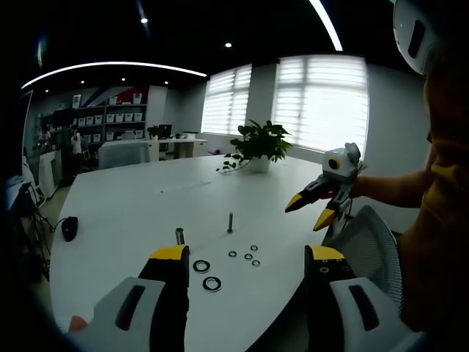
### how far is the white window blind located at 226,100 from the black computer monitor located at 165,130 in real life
Roughly 170.6 cm in a straight line.

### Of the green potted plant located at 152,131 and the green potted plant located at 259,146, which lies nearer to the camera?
Closer: the green potted plant located at 259,146

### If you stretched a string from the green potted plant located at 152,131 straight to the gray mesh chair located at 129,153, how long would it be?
Around 209.3 cm, point to point.

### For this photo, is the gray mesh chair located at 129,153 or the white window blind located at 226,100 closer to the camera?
The gray mesh chair is in front.

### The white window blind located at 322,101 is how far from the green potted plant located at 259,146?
Just about 193.5 cm.

